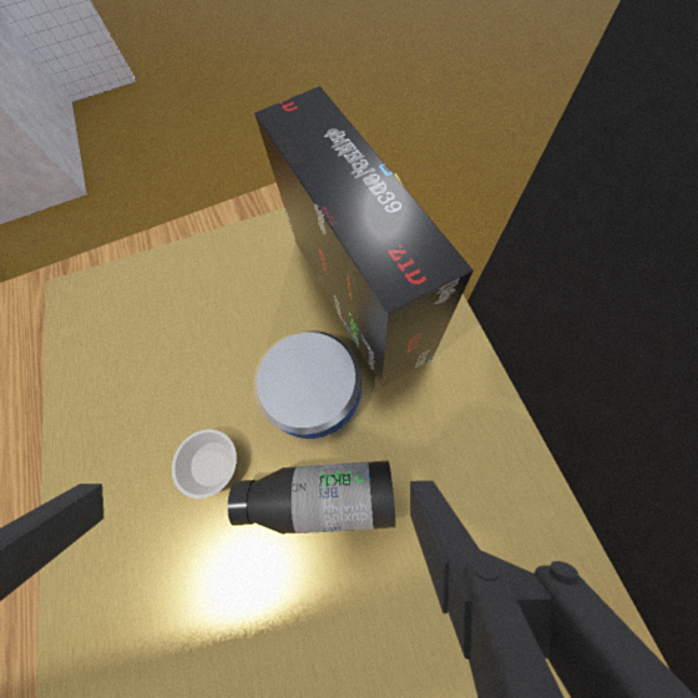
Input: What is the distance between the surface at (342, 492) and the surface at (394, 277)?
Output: approx. 14.2 centimeters
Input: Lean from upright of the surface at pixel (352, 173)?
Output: approx. 90°
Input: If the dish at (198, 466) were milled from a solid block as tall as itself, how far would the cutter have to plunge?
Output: approx. 1.3 centimeters
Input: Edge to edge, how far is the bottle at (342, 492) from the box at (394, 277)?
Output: approx. 6.1 centimeters
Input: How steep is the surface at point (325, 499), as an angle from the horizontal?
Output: approx. 2°
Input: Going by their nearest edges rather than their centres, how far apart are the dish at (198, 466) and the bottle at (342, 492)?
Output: approx. 0.7 centimeters
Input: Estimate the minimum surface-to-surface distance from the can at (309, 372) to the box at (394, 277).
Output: approx. 1.0 centimeters
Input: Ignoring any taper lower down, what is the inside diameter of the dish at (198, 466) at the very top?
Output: approx. 4.6 centimeters
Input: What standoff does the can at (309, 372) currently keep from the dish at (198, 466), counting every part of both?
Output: approx. 3.3 centimeters
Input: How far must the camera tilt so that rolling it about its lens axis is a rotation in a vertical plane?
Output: approx. 68°
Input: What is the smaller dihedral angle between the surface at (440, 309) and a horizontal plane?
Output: approx. 90°
